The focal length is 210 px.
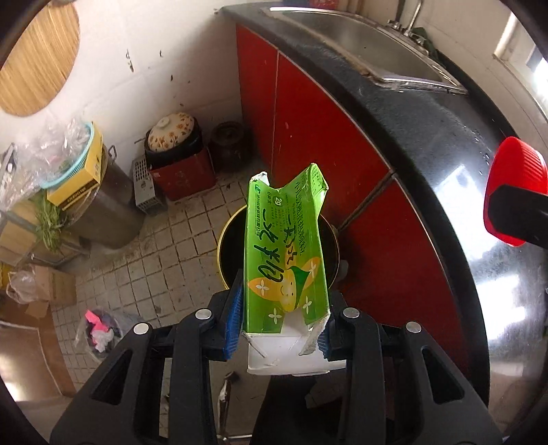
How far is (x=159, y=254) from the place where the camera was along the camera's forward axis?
0.87 metres

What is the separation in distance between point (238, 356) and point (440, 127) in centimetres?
94.9

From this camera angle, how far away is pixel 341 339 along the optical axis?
6.8 centimetres

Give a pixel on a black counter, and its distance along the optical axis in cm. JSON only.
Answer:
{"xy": [428, 137], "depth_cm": 19.1}

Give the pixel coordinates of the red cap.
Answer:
(512, 165)

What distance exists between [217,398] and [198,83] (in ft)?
4.45

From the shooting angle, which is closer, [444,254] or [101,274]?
[444,254]

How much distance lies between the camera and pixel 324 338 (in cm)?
7.3

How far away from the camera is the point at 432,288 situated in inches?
8.75

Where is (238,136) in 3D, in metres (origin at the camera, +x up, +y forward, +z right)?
(0.391, 0.889, -0.166)

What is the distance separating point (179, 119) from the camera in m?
0.73

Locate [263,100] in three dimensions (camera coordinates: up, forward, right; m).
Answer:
(0.399, 0.604, -0.038)

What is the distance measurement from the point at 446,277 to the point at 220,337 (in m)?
0.24

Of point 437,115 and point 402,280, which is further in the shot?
point 402,280

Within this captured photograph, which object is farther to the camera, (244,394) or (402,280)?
(244,394)

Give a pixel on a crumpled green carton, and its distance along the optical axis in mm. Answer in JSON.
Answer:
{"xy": [284, 253], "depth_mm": 117}

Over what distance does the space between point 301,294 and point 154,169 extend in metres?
0.86

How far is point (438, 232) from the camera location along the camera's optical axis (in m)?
0.17

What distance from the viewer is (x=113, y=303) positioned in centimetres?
76.5

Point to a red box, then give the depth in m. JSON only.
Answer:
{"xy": [185, 175], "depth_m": 0.835}

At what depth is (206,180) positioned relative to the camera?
932mm

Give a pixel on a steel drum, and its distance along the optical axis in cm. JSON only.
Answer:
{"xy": [103, 212], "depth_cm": 64.4}
